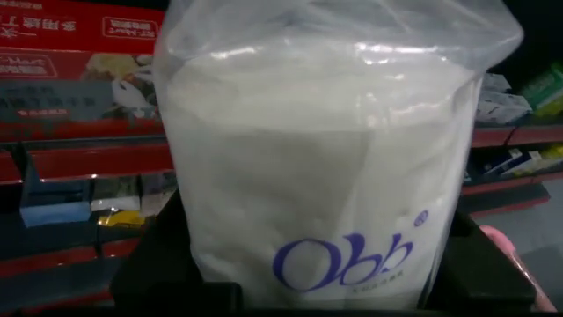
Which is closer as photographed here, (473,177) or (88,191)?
(88,191)

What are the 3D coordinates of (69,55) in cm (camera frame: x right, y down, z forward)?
(-16.6, -8.3, 23.2)

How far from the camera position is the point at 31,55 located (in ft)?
0.728

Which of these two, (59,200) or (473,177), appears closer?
(59,200)

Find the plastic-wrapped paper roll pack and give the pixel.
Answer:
(325,158)

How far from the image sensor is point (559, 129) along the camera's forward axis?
29.00 inches

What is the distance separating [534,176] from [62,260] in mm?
1702

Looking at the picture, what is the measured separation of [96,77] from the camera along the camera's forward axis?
10.22 inches

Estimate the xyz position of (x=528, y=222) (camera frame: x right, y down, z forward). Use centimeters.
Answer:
(159.0, 39.2, 183.0)

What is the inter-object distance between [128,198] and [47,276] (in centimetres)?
24.0

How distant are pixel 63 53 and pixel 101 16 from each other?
0.046 m

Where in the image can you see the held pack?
[334, 132]

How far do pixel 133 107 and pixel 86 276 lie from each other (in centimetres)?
56.8

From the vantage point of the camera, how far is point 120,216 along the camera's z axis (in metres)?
0.673

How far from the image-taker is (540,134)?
27.76 inches

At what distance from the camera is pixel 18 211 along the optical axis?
628mm

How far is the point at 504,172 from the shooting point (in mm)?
1145

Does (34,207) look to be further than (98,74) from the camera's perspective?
Yes

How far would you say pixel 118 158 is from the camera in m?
0.323
